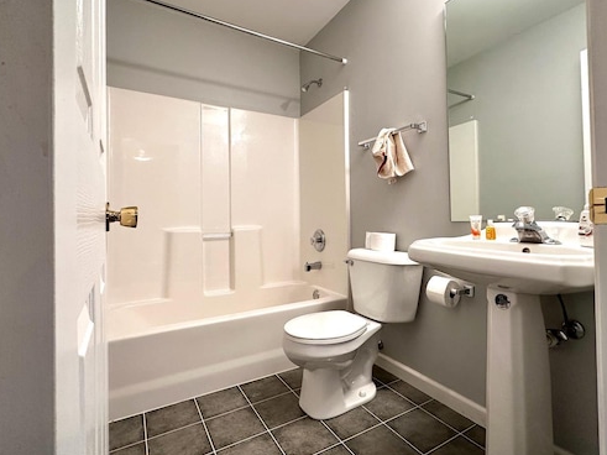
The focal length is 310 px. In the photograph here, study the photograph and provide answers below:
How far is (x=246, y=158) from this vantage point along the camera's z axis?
7.86 ft

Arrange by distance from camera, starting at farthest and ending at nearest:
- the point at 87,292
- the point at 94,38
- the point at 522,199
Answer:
1. the point at 522,199
2. the point at 94,38
3. the point at 87,292

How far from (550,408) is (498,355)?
0.73ft

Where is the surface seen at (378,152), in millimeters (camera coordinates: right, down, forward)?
(408, -403, 1597)

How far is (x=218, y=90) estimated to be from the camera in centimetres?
226

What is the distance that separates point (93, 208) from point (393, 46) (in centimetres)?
173

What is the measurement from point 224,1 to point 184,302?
79.1 inches

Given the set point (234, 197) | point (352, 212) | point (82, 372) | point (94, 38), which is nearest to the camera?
point (82, 372)

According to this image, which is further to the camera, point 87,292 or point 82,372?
point 87,292

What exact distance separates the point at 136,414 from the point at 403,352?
1.35m

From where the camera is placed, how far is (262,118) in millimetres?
2423

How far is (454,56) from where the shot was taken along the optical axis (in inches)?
51.8

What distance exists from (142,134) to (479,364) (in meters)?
2.29

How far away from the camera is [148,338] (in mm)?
1550

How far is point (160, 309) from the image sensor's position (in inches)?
82.7

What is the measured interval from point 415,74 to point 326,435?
1.73m

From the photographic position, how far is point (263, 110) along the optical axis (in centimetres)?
245

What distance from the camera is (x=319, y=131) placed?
2289mm

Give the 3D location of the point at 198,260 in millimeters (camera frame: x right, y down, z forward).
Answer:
(-730, 223, 2233)

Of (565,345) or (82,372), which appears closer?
(82,372)

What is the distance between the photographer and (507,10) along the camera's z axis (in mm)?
1142

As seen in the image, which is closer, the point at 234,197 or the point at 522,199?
the point at 522,199

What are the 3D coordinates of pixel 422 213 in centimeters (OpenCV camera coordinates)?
(61, -8, 152)
